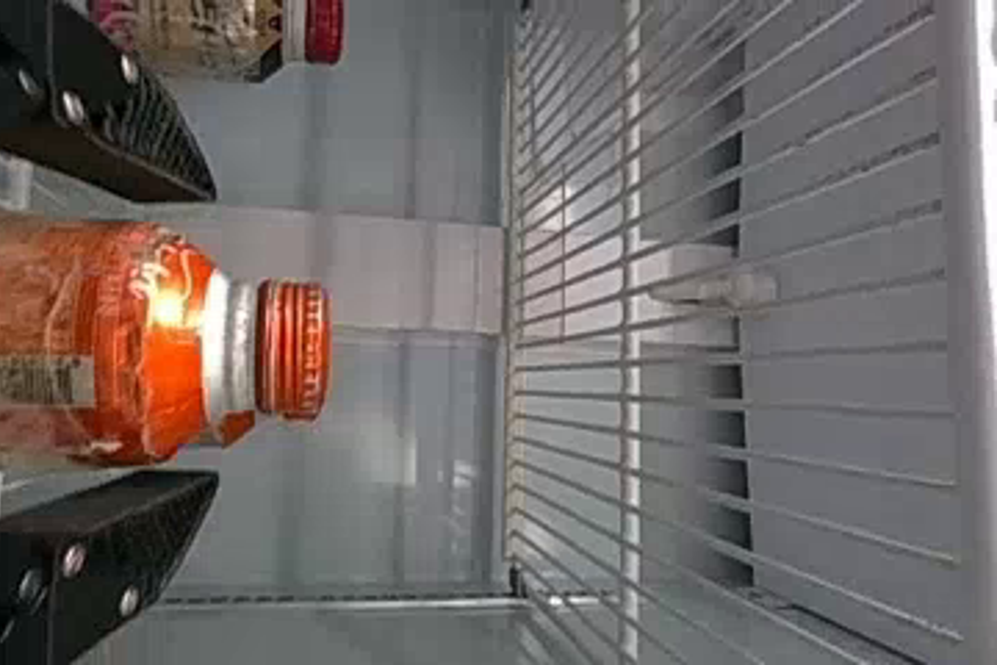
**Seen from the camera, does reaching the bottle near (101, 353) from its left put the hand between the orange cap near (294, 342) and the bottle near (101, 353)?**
No

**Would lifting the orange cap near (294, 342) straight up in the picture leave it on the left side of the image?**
Yes

